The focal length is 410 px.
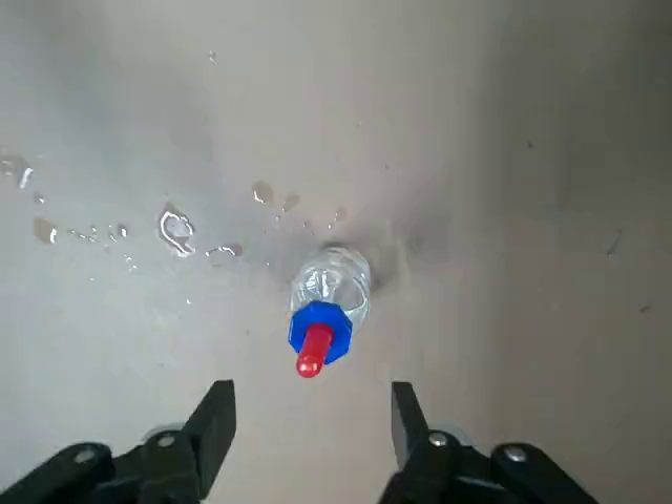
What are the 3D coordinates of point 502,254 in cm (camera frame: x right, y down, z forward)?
(12.6, 0.1, 31.1)

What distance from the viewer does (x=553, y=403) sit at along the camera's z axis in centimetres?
33.6

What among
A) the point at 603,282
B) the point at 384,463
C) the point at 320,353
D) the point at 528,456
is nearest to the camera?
the point at 528,456

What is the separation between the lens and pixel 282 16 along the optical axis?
286mm

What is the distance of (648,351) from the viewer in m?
0.317

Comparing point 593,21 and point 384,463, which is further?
point 384,463

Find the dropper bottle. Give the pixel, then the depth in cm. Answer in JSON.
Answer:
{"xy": [331, 286], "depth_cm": 25.7}

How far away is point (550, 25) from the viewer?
0.271m

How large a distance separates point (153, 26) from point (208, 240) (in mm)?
163

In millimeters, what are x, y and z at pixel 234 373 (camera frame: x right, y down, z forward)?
(-91, 106, 360)

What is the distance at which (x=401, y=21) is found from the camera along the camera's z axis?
0.915 ft

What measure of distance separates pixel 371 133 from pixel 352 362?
0.187 m

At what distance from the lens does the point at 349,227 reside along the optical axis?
1.042 ft

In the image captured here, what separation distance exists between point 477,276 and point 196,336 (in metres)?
0.241

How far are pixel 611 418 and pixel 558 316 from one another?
0.103 meters

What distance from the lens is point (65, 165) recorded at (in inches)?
12.96

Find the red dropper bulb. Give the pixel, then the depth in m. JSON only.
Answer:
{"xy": [314, 352], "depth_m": 0.203}

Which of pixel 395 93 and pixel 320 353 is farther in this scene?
pixel 395 93

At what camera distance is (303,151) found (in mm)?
307
